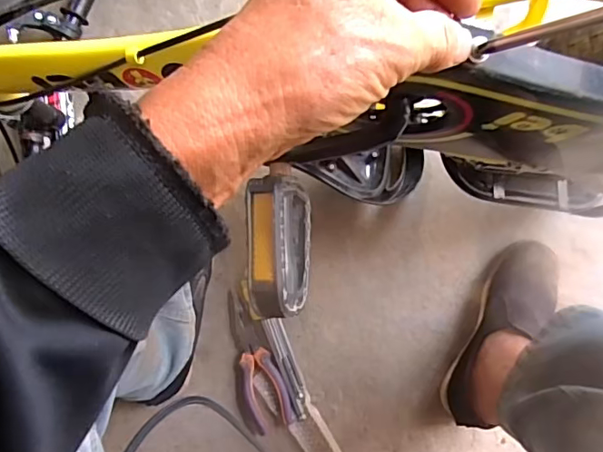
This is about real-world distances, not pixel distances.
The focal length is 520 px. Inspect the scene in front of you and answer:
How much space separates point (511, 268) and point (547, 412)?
22.6cm

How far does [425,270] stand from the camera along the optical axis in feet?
2.338

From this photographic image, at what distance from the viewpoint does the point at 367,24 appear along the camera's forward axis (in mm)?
171

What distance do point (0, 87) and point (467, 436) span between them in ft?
2.251

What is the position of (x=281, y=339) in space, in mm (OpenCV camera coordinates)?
(-26, 145, 661)

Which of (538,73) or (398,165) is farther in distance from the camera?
(398,165)

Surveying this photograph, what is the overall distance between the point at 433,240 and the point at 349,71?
0.574m

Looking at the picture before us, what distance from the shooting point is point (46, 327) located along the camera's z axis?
16.2 cm

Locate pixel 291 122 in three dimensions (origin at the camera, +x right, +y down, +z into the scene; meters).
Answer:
(-0.004, -0.035, 0.173)

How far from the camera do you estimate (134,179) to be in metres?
0.158

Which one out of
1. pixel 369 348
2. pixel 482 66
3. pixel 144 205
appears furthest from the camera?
pixel 369 348

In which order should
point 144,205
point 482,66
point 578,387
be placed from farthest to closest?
1. point 578,387
2. point 482,66
3. point 144,205

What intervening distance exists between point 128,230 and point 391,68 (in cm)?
10.4

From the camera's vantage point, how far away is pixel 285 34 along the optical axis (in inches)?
6.51

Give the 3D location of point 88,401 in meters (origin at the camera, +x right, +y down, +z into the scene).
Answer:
(-0.079, 0.065, 0.190)

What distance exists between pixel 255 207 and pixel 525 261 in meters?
0.496

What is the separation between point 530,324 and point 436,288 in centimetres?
13.0

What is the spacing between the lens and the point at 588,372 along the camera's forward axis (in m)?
0.477

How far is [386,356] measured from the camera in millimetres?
699

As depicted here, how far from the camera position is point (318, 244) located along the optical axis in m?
0.694

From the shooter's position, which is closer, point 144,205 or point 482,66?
point 144,205

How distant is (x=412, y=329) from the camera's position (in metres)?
0.705

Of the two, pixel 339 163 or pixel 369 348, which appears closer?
pixel 339 163
